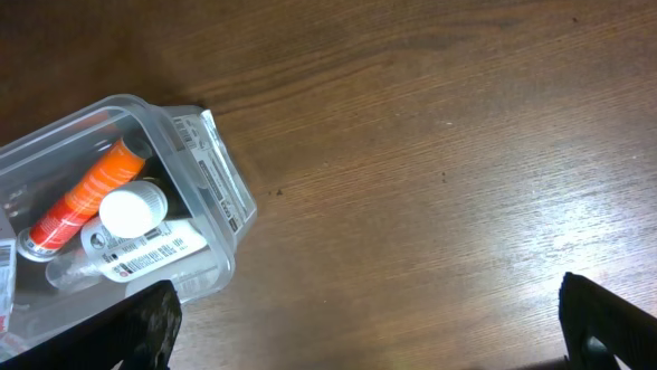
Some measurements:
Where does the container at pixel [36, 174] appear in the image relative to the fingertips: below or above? The container at pixel [36, 174] appears above the fingertips in the image.
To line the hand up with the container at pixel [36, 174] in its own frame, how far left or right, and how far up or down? To center the container at pixel [36, 174] on the tool axis, the gripper moves 11.4 inches left and 2.7 inches down.
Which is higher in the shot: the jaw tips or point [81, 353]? In the shot, the jaw tips appear higher than point [81, 353].
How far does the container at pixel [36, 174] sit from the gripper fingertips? The fingertips are 14.5 inches from the container at pixel [36, 174].
